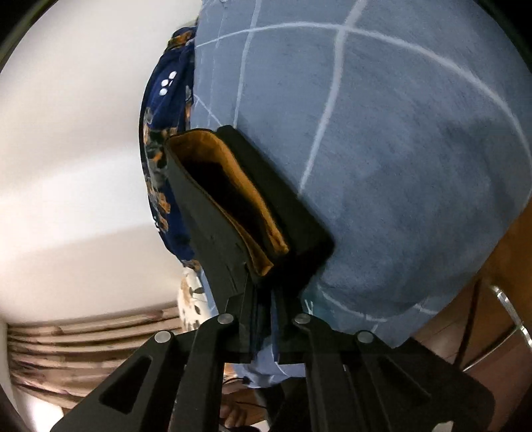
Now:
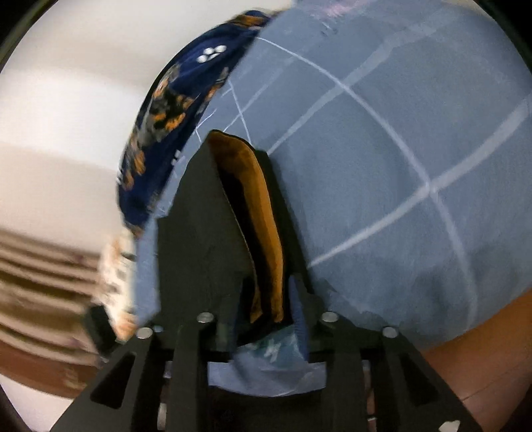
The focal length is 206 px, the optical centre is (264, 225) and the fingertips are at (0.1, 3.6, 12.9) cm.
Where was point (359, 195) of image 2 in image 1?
[301, 98]
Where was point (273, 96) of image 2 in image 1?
[218, 80]
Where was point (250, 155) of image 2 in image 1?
[209, 136]
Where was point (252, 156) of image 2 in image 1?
[210, 135]
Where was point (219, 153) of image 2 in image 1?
[187, 152]
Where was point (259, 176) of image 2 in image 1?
[222, 147]
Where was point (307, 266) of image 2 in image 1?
[297, 197]
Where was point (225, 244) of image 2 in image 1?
[215, 224]
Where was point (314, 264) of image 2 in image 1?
[301, 191]
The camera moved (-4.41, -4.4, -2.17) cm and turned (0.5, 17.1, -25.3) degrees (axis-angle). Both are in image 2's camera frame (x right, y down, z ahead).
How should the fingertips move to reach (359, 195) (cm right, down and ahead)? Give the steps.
In image 1: (301, 98)
Lens distortion: too large to triangulate
Depth by eye: about 13.1 cm
Right of the camera: about 6.6 cm
Down from the camera: about -2.1 cm
From the fingertips = (right, down, depth) - fingertips = (6.6, -2.1, 13.1) - (0.1, 3.6, 12.9) = (6.5, -5.7, 0.2) cm
Would closing now pinch that exact spot? no
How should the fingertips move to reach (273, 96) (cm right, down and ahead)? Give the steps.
In image 1: (218, 80)
Lens distortion: too large to triangulate
Depth by eye: about 23.0 cm
Right of the camera: about 1.1 cm
Down from the camera: about -17.0 cm
From the fingertips = (right, down, depth) - fingertips = (1.1, -17.0, 23.0) - (0.1, 3.6, 12.9) = (1.0, -20.6, 10.1) cm
Would closing now pinch that exact spot? no
